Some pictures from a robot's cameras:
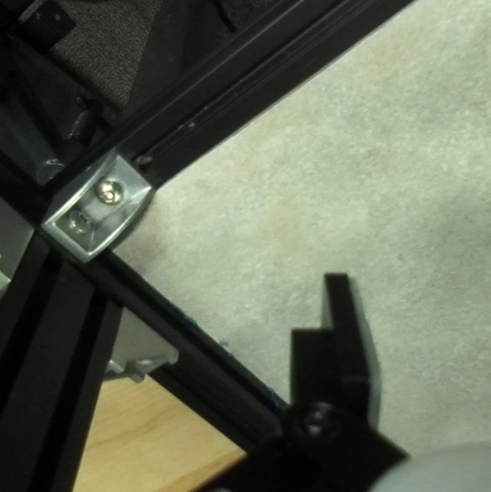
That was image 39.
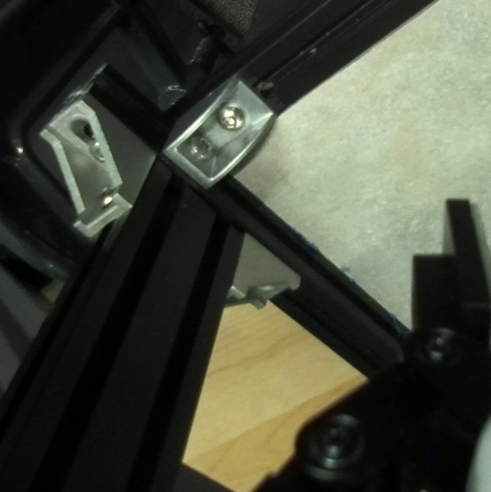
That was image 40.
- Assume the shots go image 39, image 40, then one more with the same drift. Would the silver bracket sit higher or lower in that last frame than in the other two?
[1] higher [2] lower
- 1
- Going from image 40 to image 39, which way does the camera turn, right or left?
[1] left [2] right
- 2
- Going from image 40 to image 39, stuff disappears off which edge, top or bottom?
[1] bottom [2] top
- 1
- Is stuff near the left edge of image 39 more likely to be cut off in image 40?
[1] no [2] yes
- 1
